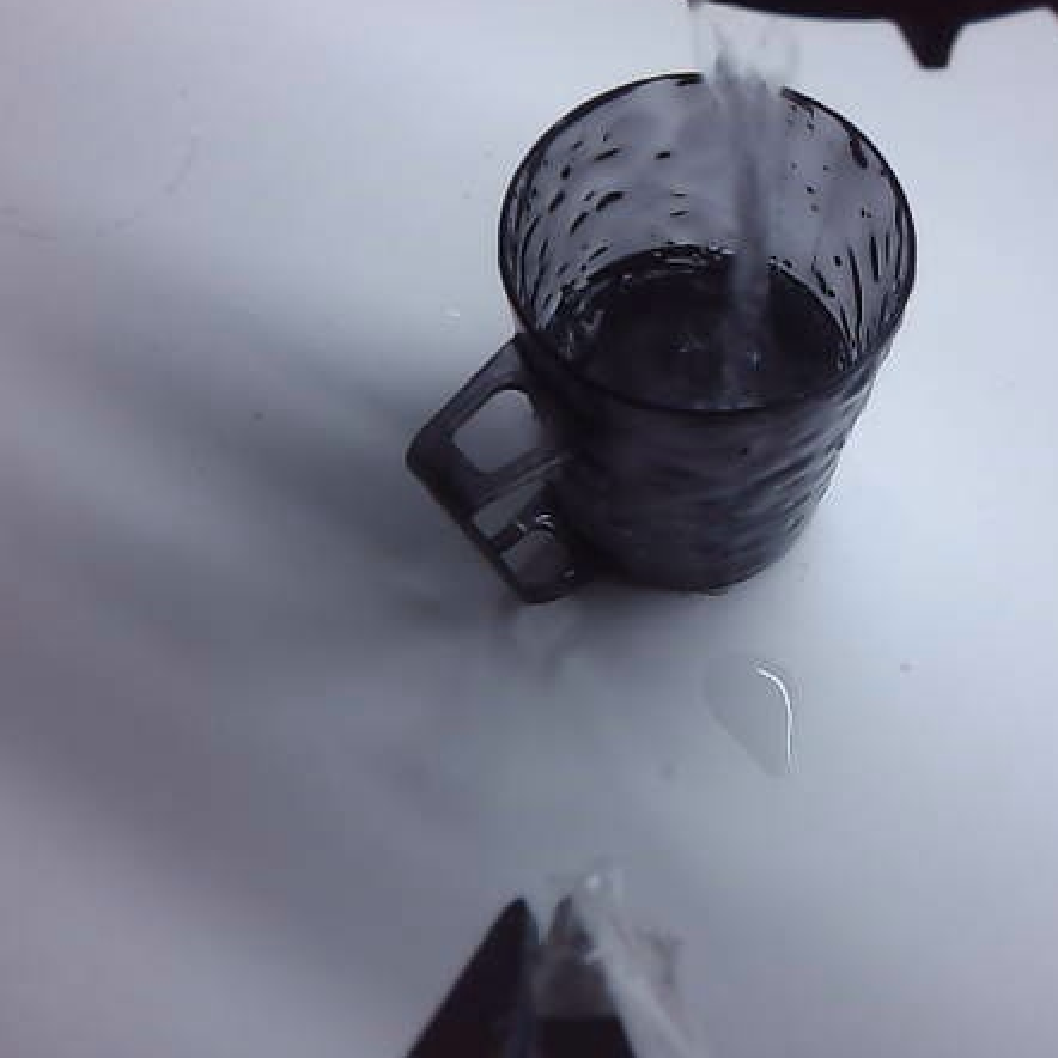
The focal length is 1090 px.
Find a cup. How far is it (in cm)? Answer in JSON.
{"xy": [628, 367], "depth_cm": 25.4}
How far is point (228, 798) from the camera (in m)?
0.250
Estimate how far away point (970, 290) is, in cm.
30.9
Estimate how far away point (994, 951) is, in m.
0.239
